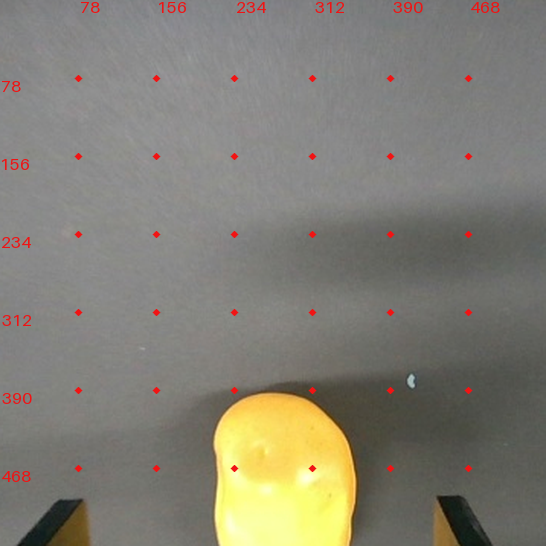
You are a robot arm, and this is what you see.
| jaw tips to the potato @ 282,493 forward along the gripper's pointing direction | 3 inches |
